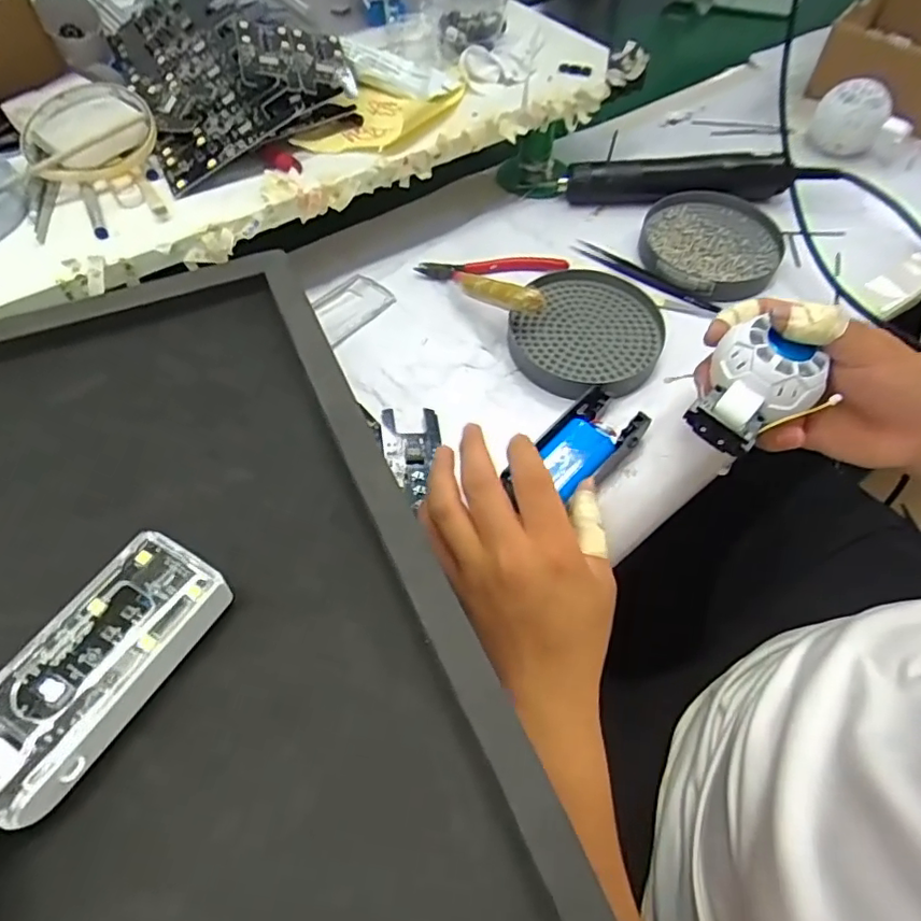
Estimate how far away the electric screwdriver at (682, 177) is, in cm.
56.6
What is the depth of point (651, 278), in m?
0.51
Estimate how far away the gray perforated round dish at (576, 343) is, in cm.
46.8
